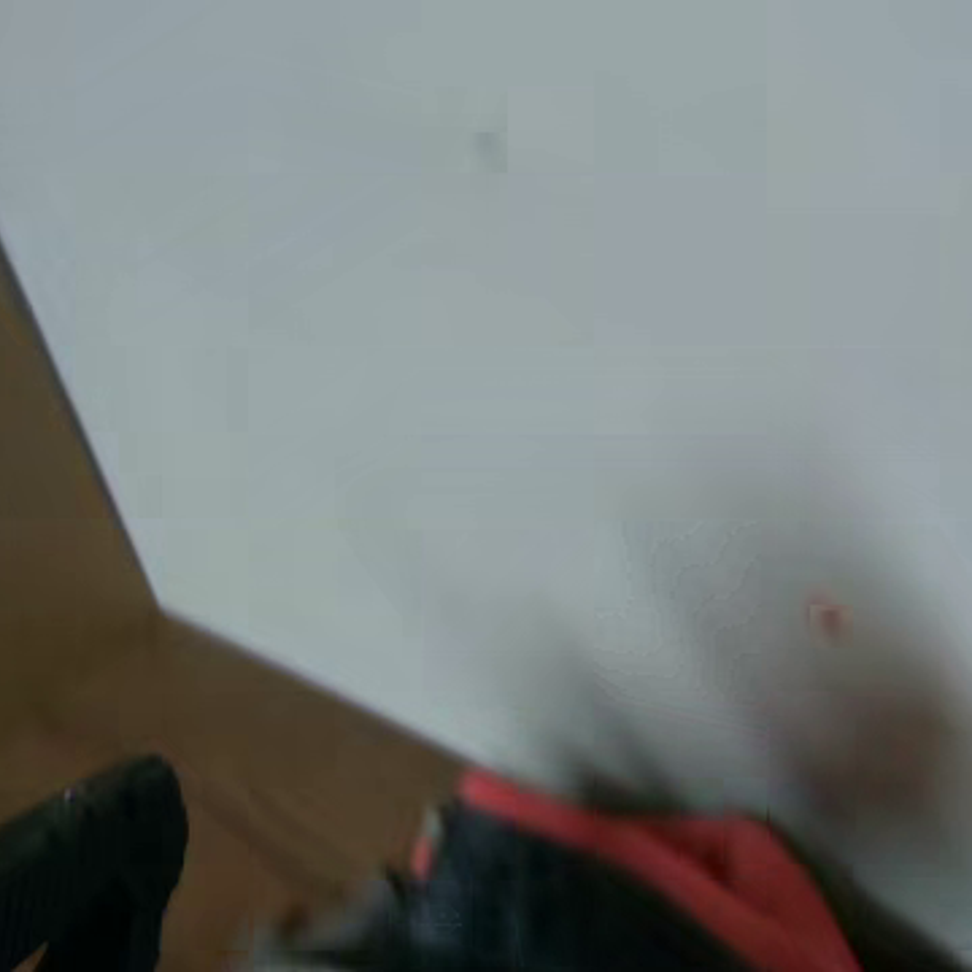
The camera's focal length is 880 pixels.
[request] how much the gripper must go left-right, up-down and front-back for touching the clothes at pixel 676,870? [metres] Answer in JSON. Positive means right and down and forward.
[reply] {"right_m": 0.025, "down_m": 0.162, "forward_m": 0.127}
